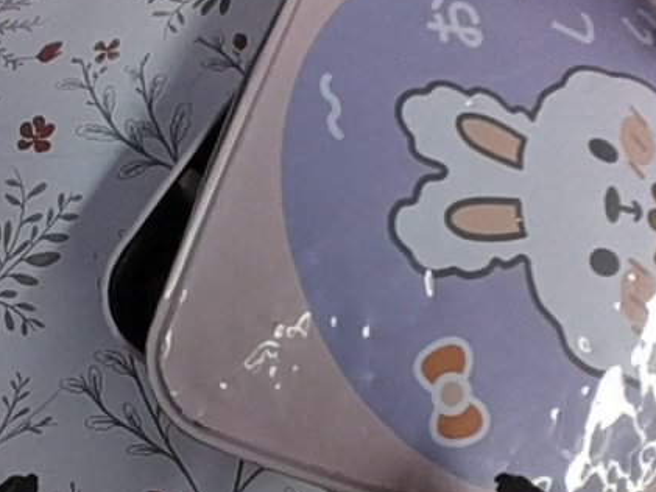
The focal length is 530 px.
* **farther of point (524, 137) and point (203, 467):** Point (203, 467).
* **farther of point (67, 81) and point (441, 413):** Point (67, 81).
* **point (391, 259) depth:** 125mm.
